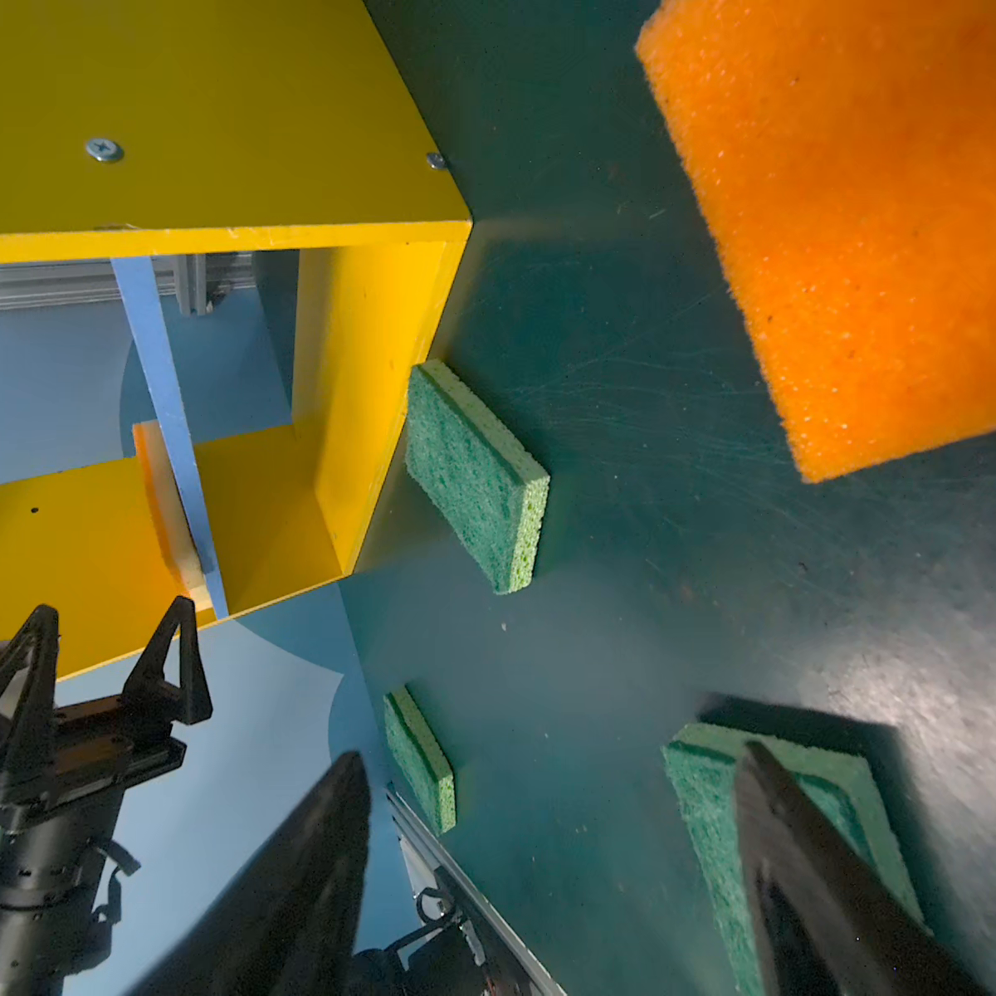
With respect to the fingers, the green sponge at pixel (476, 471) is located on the left.
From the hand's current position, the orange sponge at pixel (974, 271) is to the right.
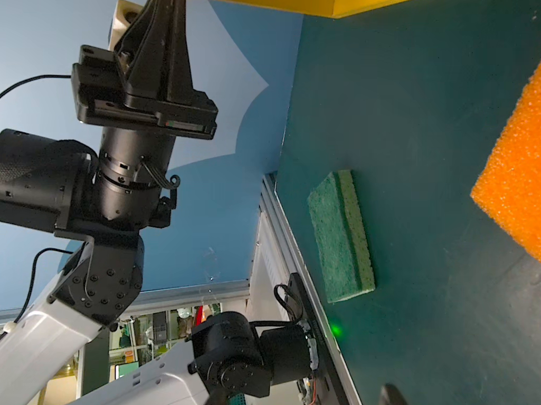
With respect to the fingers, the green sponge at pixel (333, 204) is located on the right.
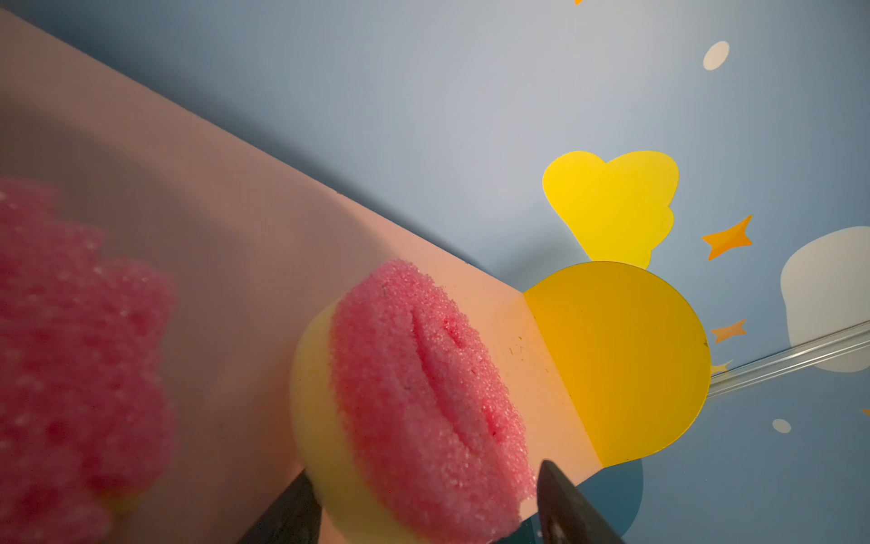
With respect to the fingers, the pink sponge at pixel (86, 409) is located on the left.
